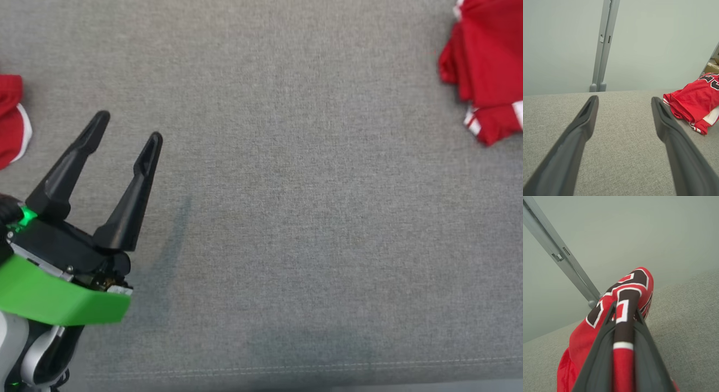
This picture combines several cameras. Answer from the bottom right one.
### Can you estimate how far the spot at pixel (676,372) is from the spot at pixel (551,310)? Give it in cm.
64.6 centimeters

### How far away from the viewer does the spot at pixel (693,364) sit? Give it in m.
Depth: 0.169 meters.

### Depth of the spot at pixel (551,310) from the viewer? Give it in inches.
26.1 inches.

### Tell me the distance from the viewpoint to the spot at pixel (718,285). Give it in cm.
Close to 24.9 centimeters.

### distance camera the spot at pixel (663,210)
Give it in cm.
Roughly 46.1 centimeters from the viewpoint.

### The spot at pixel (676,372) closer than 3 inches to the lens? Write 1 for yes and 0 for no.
0

